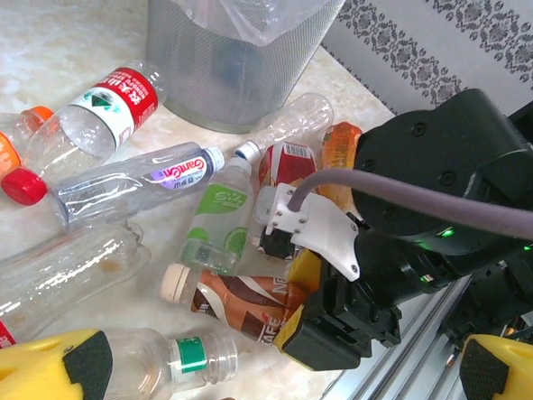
- In the camera view, which way is the purple label near 183,172 from the red label near 100,103: left or right?
- Right
- I need the image direction: is the purple label near 183,172 up or down from the red label near 100,103 in this shot?
- Down
